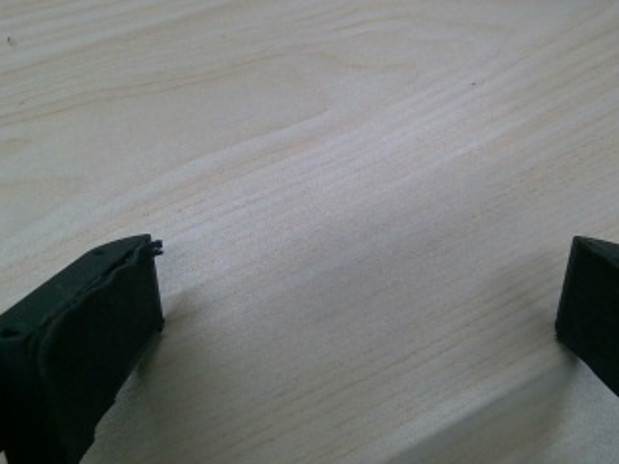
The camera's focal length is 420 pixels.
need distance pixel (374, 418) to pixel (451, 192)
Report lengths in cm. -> Approx. 6.2 centimetres.
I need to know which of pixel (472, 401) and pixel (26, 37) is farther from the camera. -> Pixel (26, 37).
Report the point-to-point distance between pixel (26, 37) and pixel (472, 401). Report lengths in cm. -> Approx. 17.6 centimetres.
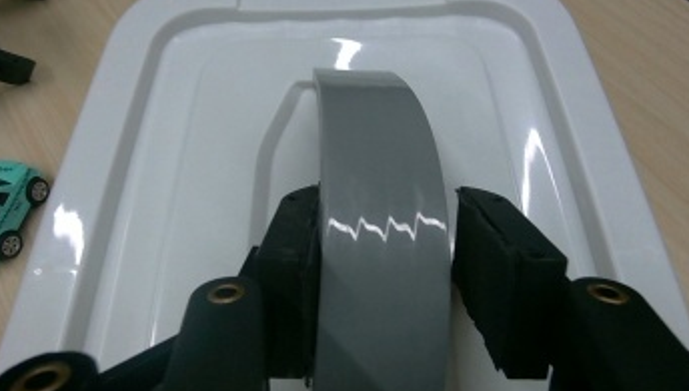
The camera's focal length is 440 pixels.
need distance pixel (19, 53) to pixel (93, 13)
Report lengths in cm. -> Approx. 6.3 centimetres.
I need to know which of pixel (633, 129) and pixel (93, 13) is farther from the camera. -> Pixel (93, 13).
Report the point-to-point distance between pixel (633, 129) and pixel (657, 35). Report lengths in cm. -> Approx. 9.8 centimetres.
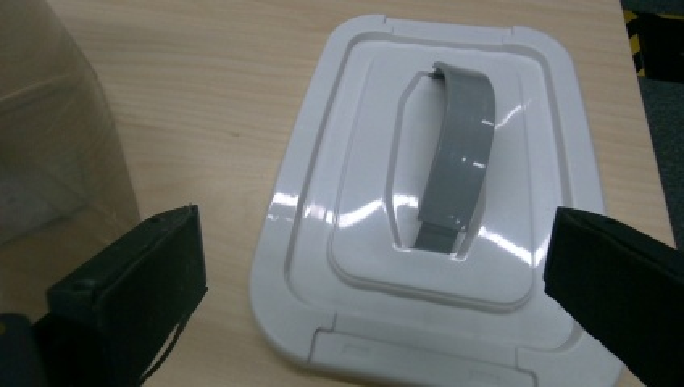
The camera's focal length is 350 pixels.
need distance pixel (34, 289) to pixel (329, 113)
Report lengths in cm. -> Approx. 18.1 centimetres.
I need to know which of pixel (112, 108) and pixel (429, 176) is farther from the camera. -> Pixel (112, 108).
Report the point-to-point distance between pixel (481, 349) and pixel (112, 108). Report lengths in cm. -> Approx. 26.8 centimetres.
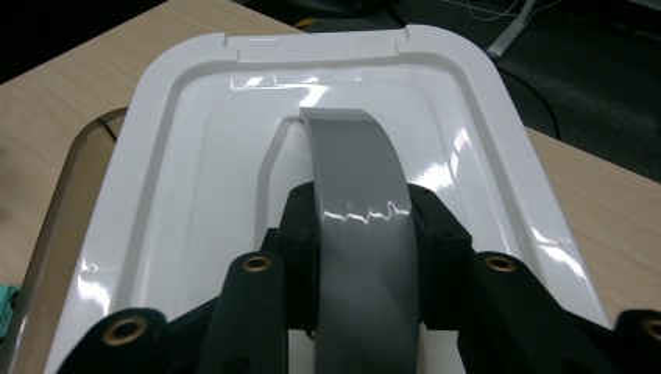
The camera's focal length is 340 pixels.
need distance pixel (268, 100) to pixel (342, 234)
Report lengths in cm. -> Approx. 14.7 centimetres.
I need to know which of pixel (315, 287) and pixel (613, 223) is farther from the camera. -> Pixel (613, 223).
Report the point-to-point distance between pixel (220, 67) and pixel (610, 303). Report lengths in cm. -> Approx. 38.5 centimetres.
